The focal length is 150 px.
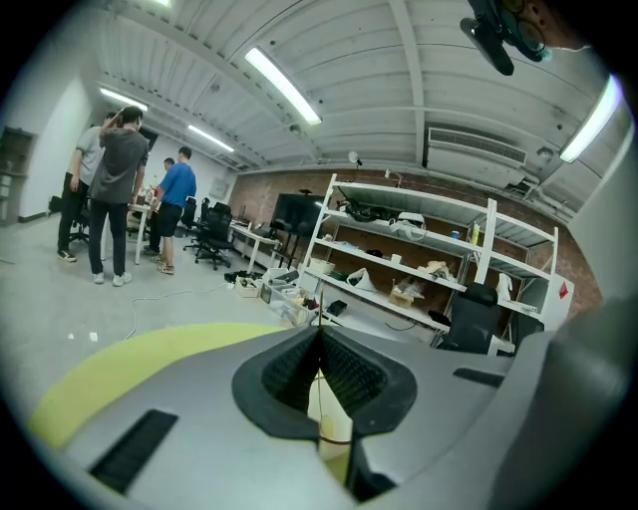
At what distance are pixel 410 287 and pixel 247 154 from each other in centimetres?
533.1

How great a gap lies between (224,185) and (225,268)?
4215 millimetres

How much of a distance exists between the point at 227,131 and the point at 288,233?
3.46 m

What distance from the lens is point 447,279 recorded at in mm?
1449

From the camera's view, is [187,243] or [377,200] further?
[187,243]

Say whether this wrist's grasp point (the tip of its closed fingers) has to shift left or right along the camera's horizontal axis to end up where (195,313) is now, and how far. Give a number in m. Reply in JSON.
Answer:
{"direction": "left", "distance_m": 1.332}

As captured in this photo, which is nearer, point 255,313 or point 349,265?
point 255,313

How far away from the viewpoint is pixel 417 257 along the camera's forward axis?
83.63 inches

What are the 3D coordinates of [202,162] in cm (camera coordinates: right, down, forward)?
(-420.5, -328.5, 420.3)

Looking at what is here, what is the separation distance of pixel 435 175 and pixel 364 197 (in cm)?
133.0

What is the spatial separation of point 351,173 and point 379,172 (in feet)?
1.98

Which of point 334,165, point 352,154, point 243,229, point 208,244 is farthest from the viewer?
point 243,229

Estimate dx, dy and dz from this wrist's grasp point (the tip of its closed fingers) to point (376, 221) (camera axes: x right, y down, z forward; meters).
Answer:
(0.711, -0.449, 1.694)

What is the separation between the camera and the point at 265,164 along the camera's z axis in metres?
4.61

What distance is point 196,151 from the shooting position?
385.7 cm

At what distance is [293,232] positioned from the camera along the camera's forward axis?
2.88 m

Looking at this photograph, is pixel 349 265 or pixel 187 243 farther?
pixel 187 243

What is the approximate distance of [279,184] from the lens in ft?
13.50

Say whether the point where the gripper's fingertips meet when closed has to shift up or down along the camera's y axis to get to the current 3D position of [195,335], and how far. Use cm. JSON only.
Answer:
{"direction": "down", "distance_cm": 12.2}

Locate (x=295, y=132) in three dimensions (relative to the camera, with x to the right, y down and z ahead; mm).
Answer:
(-396, -2050, 2162)

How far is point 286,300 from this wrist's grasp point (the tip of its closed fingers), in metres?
1.77

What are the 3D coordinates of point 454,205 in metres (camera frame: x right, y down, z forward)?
(1.641, -0.578, 1.431)

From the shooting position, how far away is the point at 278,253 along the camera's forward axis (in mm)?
2915

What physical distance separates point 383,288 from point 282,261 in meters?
1.99

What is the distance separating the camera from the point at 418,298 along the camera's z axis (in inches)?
79.84

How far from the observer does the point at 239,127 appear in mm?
2827

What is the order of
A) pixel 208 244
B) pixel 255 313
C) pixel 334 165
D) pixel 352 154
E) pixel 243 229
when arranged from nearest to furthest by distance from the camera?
pixel 255 313 < pixel 352 154 < pixel 208 244 < pixel 334 165 < pixel 243 229
